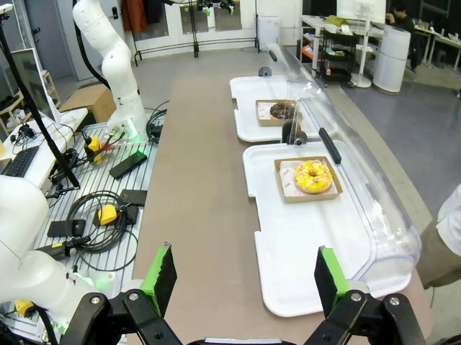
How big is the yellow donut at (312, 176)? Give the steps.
Actual size ≈ 9.1 cm
Edges: (294, 177), (331, 177)
Size in the image = 331 − 294 = 37 px
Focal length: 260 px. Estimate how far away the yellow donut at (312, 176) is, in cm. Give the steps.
Distance = focal length × actual size / size in the image = 260 × 9.1 / 37 = 63.9 cm
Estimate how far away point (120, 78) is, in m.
0.88
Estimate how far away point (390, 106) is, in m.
2.64
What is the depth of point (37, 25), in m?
3.15
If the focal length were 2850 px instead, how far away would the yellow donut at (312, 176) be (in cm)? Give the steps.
Distance = focal length × actual size / size in the image = 2850 × 9.1 / 37 = 700.9 cm
